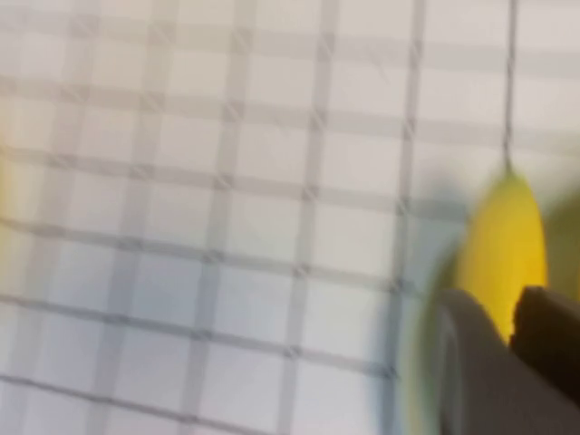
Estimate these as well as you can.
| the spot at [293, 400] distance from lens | 269 millimeters. |
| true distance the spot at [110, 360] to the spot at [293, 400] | 98 millimeters. |
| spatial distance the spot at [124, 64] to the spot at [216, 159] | 84 millimeters. |
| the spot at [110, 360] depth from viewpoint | 289 millimeters. |
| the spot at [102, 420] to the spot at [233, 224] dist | 120 millimeters. |
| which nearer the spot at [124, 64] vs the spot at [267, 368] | The spot at [267, 368]. |
